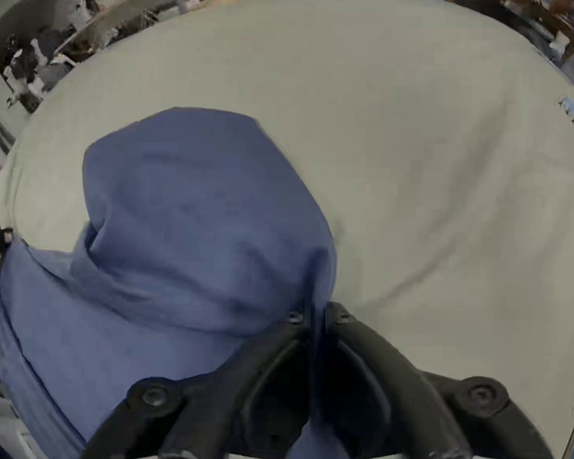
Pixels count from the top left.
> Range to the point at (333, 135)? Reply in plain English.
138mm.
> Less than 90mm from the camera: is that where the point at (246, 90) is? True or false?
false
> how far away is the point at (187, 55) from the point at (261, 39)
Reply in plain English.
The distance is about 116mm.
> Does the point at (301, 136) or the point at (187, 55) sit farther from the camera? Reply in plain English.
That would be the point at (187, 55).
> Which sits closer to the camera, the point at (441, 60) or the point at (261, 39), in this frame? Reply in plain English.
The point at (441, 60) is closer to the camera.
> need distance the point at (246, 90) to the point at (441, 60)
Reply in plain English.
Close to 223mm.
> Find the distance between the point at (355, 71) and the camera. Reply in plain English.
That's 165mm.
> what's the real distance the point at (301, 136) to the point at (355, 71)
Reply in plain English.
roughly 99mm
